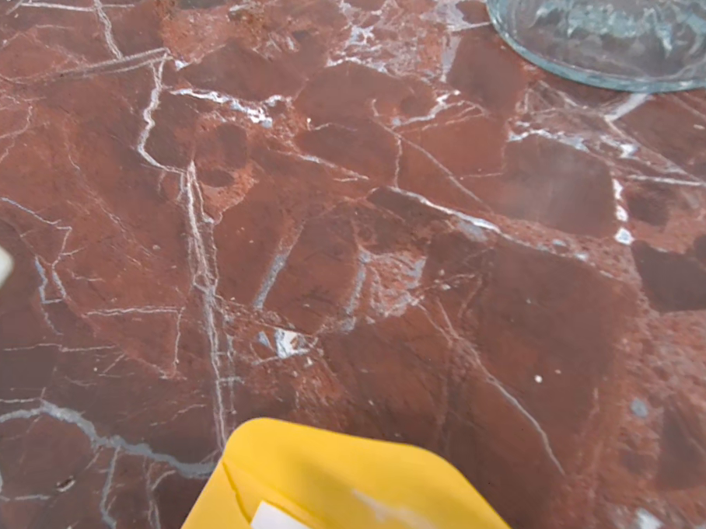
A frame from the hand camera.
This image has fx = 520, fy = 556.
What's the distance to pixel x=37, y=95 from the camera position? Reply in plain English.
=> 0.245 m or so.
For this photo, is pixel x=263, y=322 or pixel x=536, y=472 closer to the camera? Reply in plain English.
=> Pixel x=536, y=472.
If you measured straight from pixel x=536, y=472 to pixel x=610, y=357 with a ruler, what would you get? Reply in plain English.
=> Close to 0.043 m.
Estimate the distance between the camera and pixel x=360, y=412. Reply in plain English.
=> 0.161 m or so.
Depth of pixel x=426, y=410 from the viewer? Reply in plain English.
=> 0.162 m or so.
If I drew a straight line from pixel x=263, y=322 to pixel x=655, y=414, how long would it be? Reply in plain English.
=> Somewhere around 0.120 m.
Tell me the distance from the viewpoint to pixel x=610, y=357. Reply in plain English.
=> The camera is 0.172 m from pixel x=610, y=357.
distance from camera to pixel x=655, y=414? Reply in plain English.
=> Roughly 0.162 m from the viewpoint.
